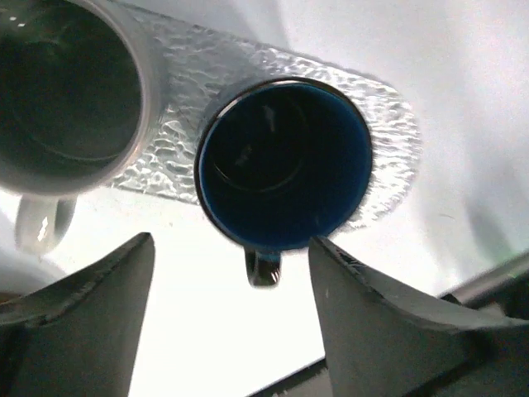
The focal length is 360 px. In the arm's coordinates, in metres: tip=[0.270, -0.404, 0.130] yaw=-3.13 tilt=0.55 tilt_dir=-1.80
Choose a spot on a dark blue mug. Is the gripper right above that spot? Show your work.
Dark blue mug: at (284, 161)
Going straight down, the gripper lands at: (221, 214)
Error right in the picture ≈ 0.051 m
Error up in the picture ≈ 0.010 m
Picture right, in the arm's axes = (cos(yaw), sin(yaw)) = (cos(-3.13), sin(-3.13)) = (-1.000, -0.012)
Picture up, in the arm's axes = (-sin(yaw), cos(yaw)) = (0.012, -1.000)
Move = error right × picture right + error up × picture up = 0.051 × (-1.000, -0.012) + 0.010 × (0.012, -1.000) = (-0.051, -0.011) m
Target = tip + move = (0.270, -0.404) + (-0.051, -0.011) = (0.219, -0.415) m
Distance to move = √((-0.051)² + (-0.011)²) = 0.052 m
Lined up (within 0.02 m)? 0.052 ≥ 0.02, so no
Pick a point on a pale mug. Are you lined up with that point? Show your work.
Pale mug: at (40, 92)
Going straight down, the gripper lands at: (221, 214)
Error right in the picture ≈ -0.102 m
Error up in the picture ≈ 0.059 m
Picture right, in the arm's axes = (cos(yaw), sin(yaw)) = (cos(-3.13), sin(-3.13)) = (-1.000, -0.012)
Picture up, in the arm's axes = (-sin(yaw), cos(yaw)) = (0.012, -1.000)
Move = error right × picture right + error up × picture up = -0.102 × (-1.000, -0.012) + 0.059 × (0.012, -1.000) = (0.103, -0.058) m
Target = tip + move = (0.270, -0.404) + (0.103, -0.058) = (0.373, -0.462) m
Distance to move = √(0.103² + (-0.058)²) = 0.118 m
Lined up (within 0.02 m)? 0.118 ≥ 0.02, so no
